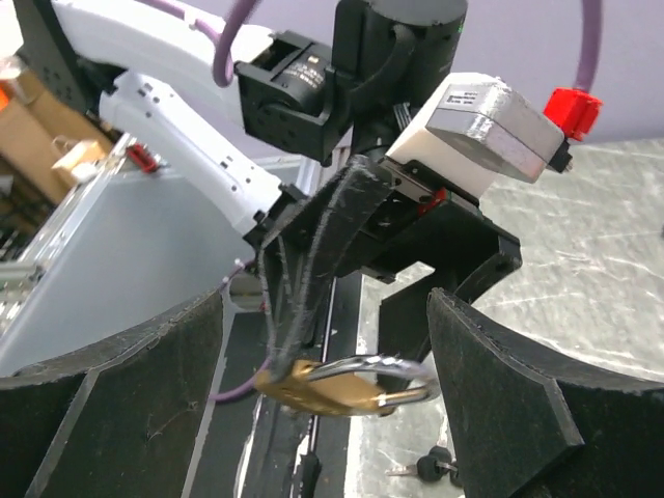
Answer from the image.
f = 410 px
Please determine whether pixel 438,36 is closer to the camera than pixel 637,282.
yes

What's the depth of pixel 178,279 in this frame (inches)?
24.4 inches

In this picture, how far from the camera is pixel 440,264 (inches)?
9.7 inches

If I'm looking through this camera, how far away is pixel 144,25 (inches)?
12.1 inches

